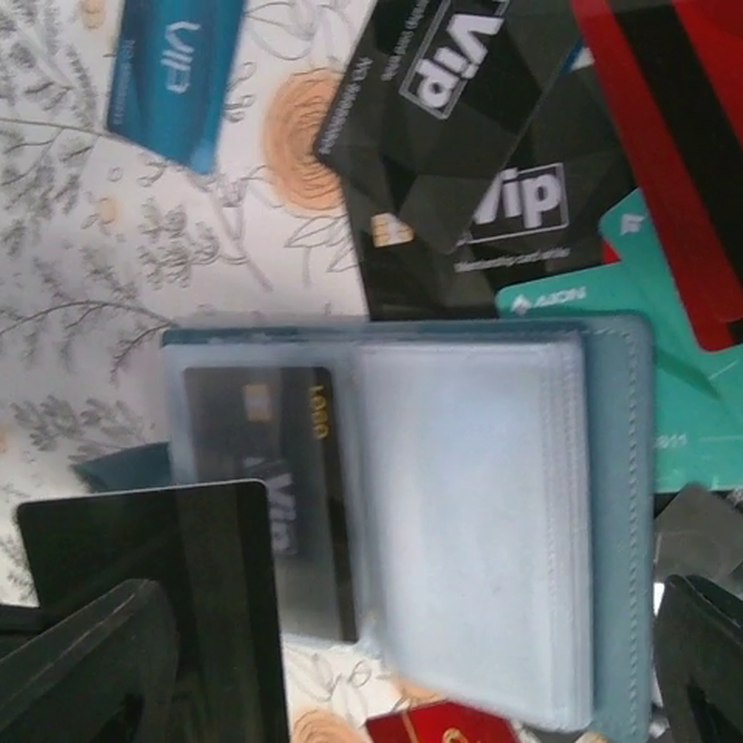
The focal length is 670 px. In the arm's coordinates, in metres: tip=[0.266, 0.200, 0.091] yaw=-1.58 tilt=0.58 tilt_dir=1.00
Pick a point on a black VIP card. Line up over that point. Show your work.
Black VIP card: at (457, 61)
Going straight down, the gripper lands at: (565, 488)
Error right in the picture ≈ -0.032 m
Error up in the picture ≈ 0.100 m
Picture right, in the arm's axes = (cos(yaw), sin(yaw)) = (cos(-1.58), sin(-1.58)) = (-0.009, -1.000)
Picture up, in the arm's axes = (-sin(yaw), cos(yaw)) = (1.000, -0.009)
Move = error right × picture right + error up × picture up = -0.032 × (-0.009, -1.000) + 0.100 × (1.000, -0.009) = (0.100, 0.031) m
Goal = tip + move = (0.266, 0.200) + (0.100, 0.031) = (0.366, 0.231) m
Distance to move = √(0.100² + 0.031²) = 0.105 m
Already lined up (within 0.02 m)? 0.105 ≥ 0.02, so no
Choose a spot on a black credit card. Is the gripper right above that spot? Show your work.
Black credit card: at (530, 239)
Going straight down, the gripper lands at: (565, 488)
Error right in the picture ≈ -0.014 m
Error up in the picture ≈ 0.056 m
Picture right, in the arm's axes = (cos(yaw), sin(yaw)) = (cos(-1.58), sin(-1.58)) = (-0.009, -1.000)
Picture up, in the arm's axes = (-sin(yaw), cos(yaw)) = (1.000, -0.009)
Move = error right × picture right + error up × picture up = -0.014 × (-0.009, -1.000) + 0.056 × (1.000, -0.009) = (0.056, 0.013) m
Goal = tip + move = (0.266, 0.200) + (0.056, 0.013) = (0.322, 0.213) m
Distance to move = √(0.056² + 0.013²) = 0.057 m
Lined up (within 0.02 m)? 0.057 ≥ 0.02, so no
